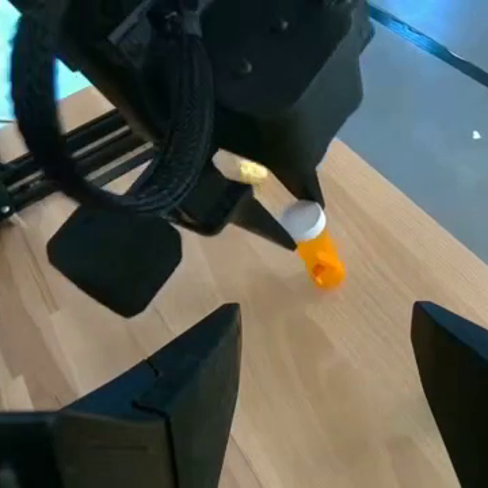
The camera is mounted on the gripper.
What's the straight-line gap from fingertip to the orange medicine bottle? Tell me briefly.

Looks like 17.3 centimetres.

